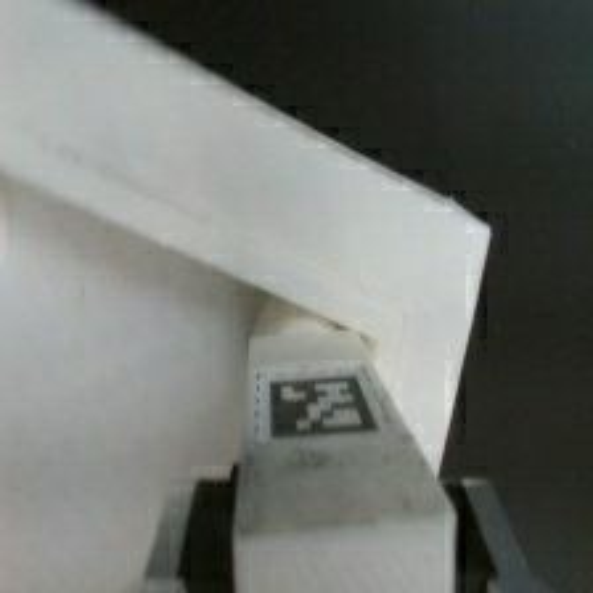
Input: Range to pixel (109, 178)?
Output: 0.113 m
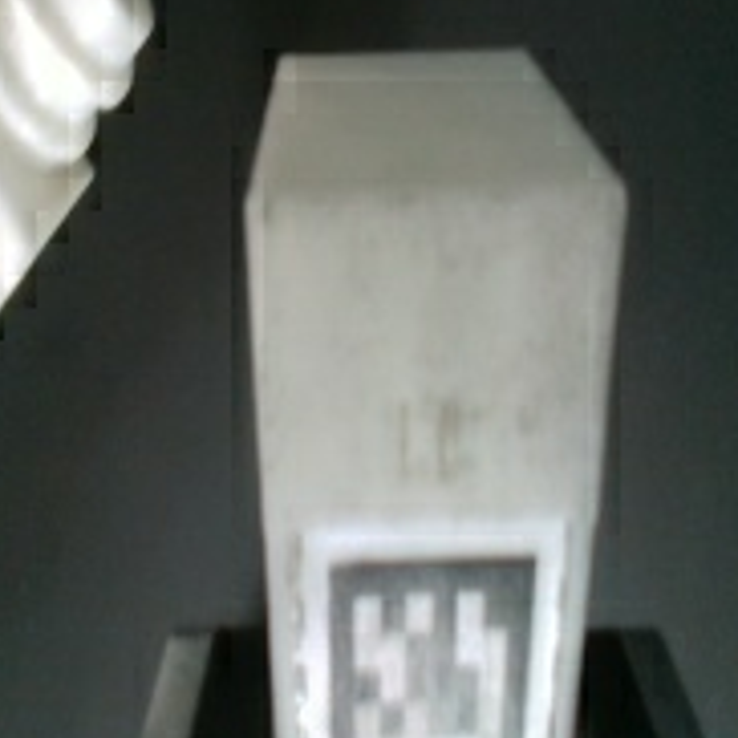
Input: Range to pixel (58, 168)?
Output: 0.116 m
